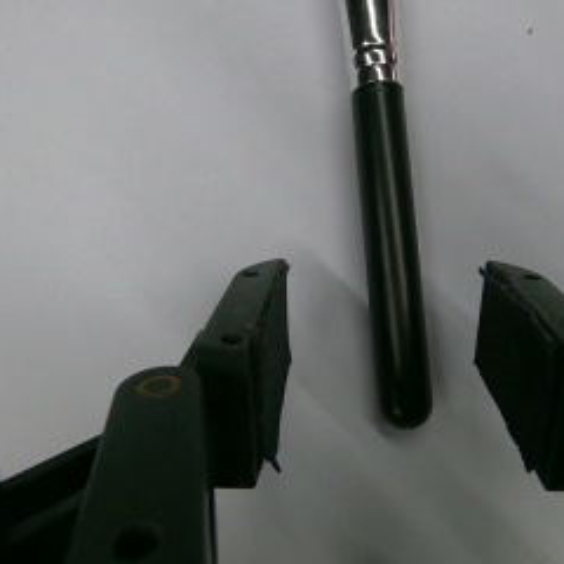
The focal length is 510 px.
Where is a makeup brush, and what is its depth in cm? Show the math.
Pixel: (388, 236)
Edges: (363, 215), (414, 210)
Size in pixels = √((414 - 363)² + (215 - 210)²) = 51 px
True size ≈ 1.1 cm
Depth = focal length × true size / size in pixels = 510 × 1.1 / 51 = 11.0 cm
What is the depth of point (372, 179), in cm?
11.0
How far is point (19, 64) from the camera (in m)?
0.123
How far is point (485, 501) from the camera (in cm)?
11.5
